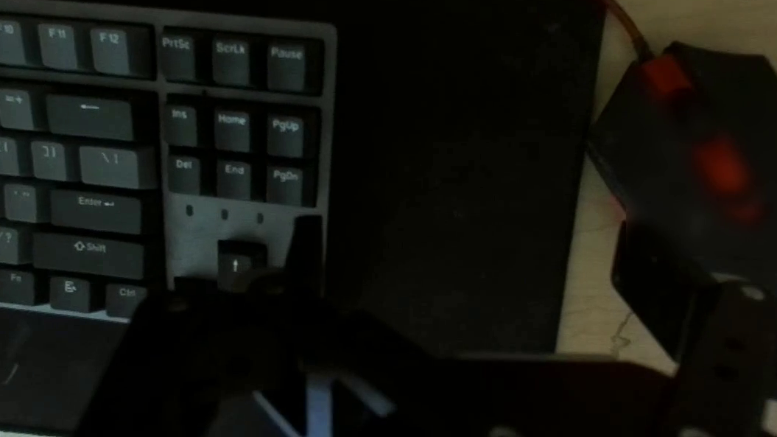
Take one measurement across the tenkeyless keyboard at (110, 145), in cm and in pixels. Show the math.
Actual span ≈ 12.1 cm
Edge pixels: (97, 317), (122, 7)
Span in pixels = sqrt((122 - 97)^2 + (317 - 7)^2) = 311 px
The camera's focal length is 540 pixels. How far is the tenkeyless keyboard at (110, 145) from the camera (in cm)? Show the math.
Distance from the camera = focal length * actual span / span in pixels = 540 * 12.1 / 311 = 21.0 cm
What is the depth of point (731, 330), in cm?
9.6
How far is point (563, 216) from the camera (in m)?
0.22
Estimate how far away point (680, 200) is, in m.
0.19
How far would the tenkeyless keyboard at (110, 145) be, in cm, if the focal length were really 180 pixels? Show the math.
Distance from the camera = focal length * actual span / span in pixels = 180 * 12.1 / 311 = 7.0 cm
